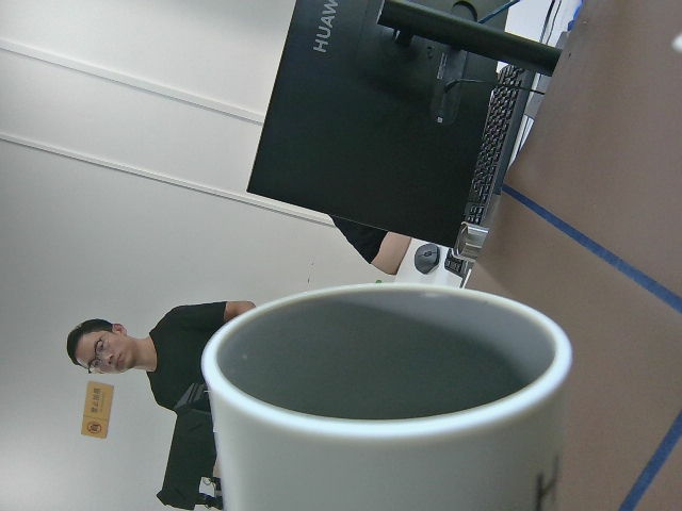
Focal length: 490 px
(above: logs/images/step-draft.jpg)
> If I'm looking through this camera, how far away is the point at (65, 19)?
Approximately 2288 millimeters
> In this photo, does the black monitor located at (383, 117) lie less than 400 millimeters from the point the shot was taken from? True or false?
False
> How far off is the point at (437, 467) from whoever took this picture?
Approximately 86 millimeters
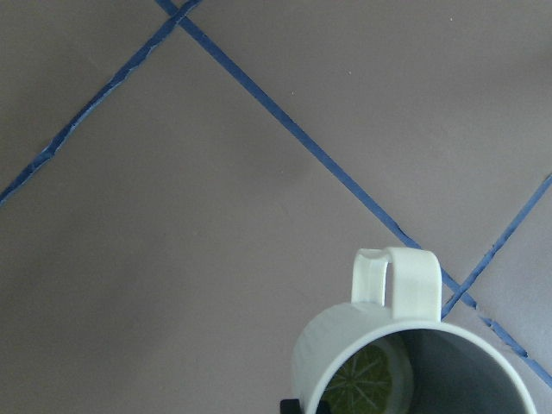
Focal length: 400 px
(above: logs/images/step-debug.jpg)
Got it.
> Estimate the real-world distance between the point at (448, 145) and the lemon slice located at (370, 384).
Approximately 282 millimeters
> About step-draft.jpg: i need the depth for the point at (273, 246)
Approximately 2720 millimeters
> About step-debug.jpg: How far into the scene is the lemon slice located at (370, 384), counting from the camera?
Approximately 228 millimeters
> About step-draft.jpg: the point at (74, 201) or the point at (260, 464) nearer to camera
The point at (260, 464)
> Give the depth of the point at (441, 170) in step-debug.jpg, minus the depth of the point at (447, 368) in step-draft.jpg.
270 millimeters
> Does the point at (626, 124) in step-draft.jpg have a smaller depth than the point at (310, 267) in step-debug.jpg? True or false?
False
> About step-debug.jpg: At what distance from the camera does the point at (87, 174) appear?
Approximately 348 millimeters
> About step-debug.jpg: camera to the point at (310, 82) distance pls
Approximately 382 millimeters
